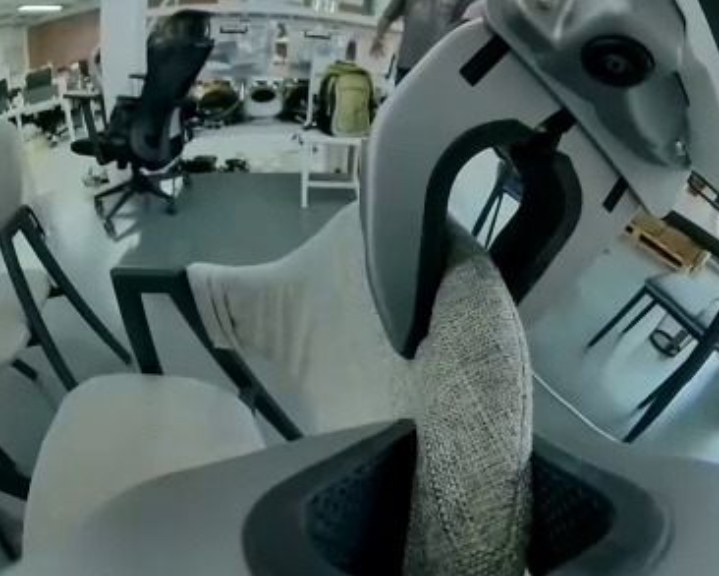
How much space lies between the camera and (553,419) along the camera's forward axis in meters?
0.879

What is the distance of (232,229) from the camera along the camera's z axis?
171.1 centimetres

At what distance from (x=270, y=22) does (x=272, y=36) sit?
9.8 centimetres

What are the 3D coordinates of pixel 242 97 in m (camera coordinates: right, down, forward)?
(-0.979, -1.424, 2.109)

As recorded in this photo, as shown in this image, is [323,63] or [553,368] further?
[323,63]

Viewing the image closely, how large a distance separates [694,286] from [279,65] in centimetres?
275.9

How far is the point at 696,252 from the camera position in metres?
1.482

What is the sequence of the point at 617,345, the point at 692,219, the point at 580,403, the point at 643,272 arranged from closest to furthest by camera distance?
the point at 692,219
the point at 580,403
the point at 617,345
the point at 643,272

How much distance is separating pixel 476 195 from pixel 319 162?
1.424 m

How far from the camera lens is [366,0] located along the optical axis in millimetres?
1642

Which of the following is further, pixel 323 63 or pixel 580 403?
pixel 323 63

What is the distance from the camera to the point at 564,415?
34.70 inches

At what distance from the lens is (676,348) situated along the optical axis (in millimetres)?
990

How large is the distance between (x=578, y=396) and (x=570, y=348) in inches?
9.91

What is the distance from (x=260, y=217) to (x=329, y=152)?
113.2 cm

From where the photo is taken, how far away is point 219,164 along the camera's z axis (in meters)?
2.504

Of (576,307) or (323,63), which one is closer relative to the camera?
(576,307)

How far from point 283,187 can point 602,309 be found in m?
2.234

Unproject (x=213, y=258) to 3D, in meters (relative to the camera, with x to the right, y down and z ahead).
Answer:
(-0.739, -0.139, 1.515)

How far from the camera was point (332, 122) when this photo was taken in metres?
1.613

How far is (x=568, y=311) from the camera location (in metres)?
1.280

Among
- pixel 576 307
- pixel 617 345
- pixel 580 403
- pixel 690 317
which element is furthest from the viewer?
pixel 576 307

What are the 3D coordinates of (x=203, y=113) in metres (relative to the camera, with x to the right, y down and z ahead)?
(-1.204, -1.221, 1.991)
